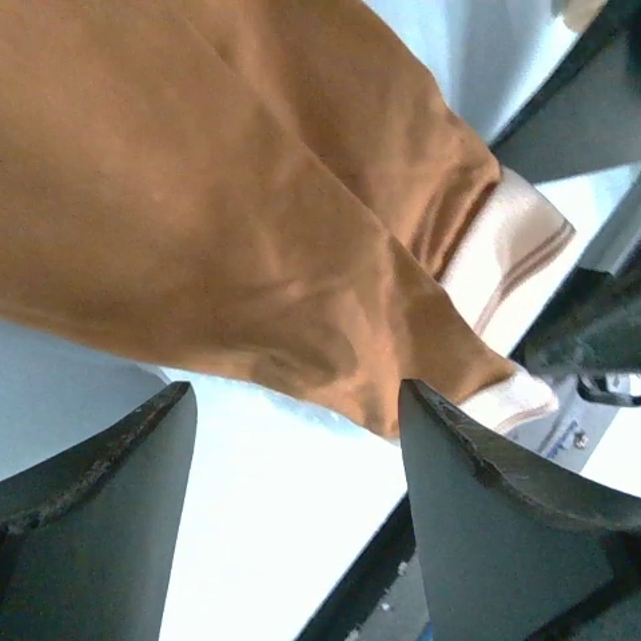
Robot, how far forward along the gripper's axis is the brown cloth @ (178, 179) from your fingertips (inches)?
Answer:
Around 0.9 in
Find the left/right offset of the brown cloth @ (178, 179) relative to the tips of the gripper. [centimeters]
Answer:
Left by 2.4 cm
